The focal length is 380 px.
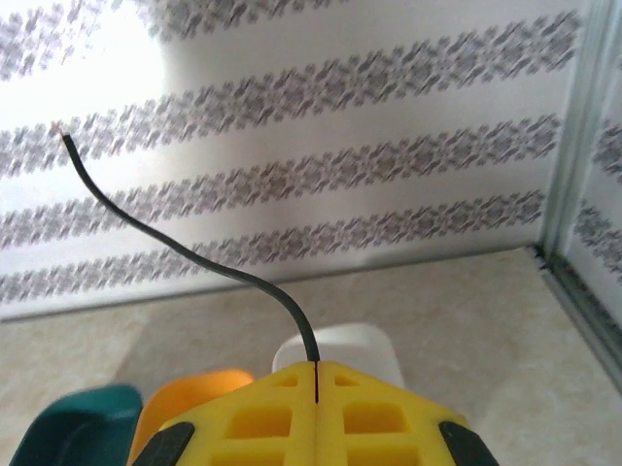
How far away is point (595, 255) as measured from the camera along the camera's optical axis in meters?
0.59

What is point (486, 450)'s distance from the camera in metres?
0.06

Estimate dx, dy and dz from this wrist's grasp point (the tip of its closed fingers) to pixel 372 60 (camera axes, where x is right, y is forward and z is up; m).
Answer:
(0.083, 0.422, 0.274)

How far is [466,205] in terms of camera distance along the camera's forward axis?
657 millimetres

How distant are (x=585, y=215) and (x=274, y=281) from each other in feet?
1.78

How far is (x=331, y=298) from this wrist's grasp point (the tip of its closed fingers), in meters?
0.59

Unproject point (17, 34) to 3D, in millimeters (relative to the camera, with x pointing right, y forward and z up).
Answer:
(-384, 496, 265)

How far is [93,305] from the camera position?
803 mm

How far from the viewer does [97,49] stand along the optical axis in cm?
50.7

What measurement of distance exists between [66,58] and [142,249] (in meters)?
0.34

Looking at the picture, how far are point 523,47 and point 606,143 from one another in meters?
0.18

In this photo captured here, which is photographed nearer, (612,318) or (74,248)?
(612,318)

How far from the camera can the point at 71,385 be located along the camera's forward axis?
0.65 meters

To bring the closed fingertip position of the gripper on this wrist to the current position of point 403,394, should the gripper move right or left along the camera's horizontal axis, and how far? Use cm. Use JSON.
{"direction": "right", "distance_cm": 1.7}

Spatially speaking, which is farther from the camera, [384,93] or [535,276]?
[535,276]

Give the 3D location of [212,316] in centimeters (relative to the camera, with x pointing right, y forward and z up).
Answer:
(-18.3, 70.7, -14.6)

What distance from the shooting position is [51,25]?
0.49 meters

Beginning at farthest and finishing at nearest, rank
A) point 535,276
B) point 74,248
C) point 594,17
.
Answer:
1. point 74,248
2. point 535,276
3. point 594,17

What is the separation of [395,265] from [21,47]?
0.66 m

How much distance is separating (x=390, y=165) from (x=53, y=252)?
64.4 centimetres

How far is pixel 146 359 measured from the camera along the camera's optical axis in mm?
656

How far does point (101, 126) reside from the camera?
0.57m

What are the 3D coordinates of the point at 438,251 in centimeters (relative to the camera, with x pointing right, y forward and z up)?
(24.1, 72.1, -2.8)

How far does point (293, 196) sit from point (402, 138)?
7.89 inches

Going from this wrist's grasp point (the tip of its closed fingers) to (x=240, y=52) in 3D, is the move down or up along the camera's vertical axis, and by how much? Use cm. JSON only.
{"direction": "up", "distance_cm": 28.3}

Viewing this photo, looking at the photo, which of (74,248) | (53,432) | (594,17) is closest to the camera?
(594,17)
